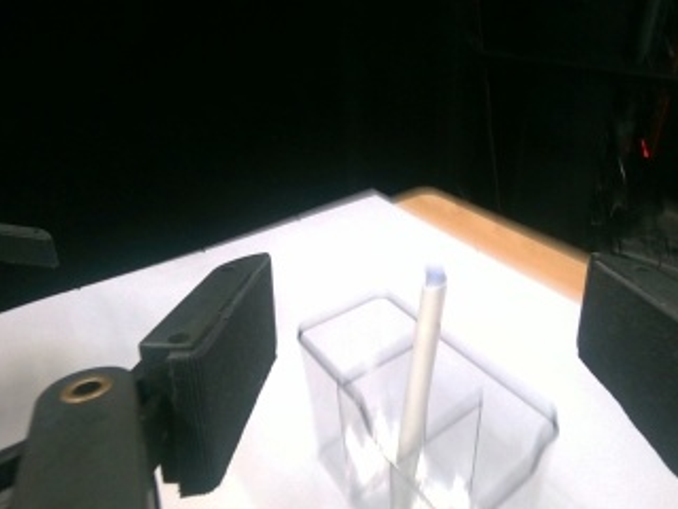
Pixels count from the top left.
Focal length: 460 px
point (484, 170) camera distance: 58 inches
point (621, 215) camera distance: 69 inches
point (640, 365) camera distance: 3 inches
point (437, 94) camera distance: 52 inches
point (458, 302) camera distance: 17 inches
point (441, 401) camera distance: 10 inches
